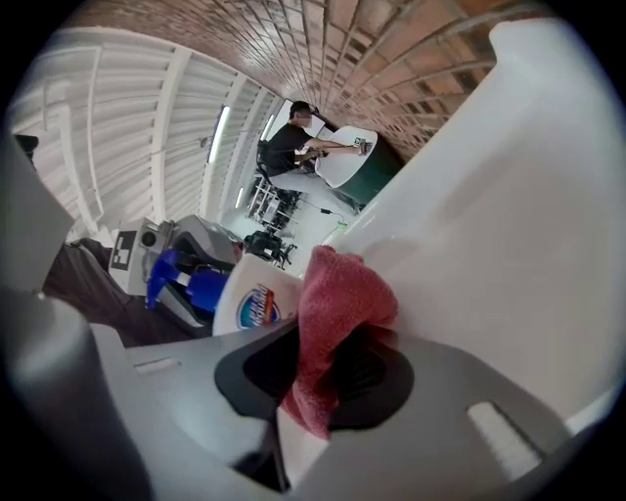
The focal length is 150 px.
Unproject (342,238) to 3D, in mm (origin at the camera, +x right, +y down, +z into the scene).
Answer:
(32, -9, 172)

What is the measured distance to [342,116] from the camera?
1.202 metres

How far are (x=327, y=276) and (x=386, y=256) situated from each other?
2.85 inches

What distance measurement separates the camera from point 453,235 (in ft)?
0.278

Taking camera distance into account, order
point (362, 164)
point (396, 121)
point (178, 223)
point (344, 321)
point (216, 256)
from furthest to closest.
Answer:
point (362, 164) → point (396, 121) → point (178, 223) → point (216, 256) → point (344, 321)

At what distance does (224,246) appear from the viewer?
0.402 ft

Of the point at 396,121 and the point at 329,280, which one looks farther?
the point at 396,121

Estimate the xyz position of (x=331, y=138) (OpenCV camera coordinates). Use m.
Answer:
(0.215, -1.460, 1.749)

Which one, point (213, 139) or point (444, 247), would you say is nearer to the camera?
point (444, 247)

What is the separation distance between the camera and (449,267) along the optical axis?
0.272ft

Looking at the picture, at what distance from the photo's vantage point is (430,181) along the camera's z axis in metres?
0.102

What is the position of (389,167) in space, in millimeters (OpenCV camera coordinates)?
(588, -620, 1022)

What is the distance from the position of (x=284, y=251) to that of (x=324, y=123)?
286.0cm

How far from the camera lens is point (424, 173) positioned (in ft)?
0.349

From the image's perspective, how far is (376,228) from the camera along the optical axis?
0.143 meters

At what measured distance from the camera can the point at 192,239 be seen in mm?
120

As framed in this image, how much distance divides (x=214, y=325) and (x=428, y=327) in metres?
0.146

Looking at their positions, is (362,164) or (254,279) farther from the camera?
(362,164)

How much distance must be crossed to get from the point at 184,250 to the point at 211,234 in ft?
0.197

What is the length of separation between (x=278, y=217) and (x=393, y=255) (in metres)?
4.533

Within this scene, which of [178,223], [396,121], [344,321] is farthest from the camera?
[396,121]

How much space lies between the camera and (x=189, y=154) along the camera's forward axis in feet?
6.925

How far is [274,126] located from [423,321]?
11.536 ft
